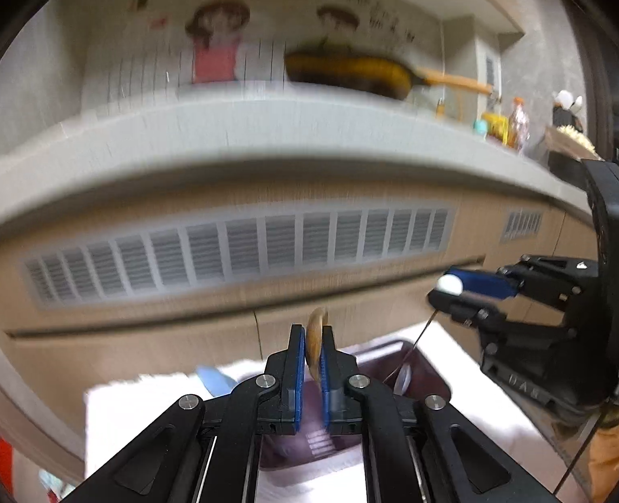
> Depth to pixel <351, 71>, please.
0.368 m
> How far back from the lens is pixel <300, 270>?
0.271 m
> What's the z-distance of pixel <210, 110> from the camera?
0.154 m
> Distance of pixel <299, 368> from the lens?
0.090 m
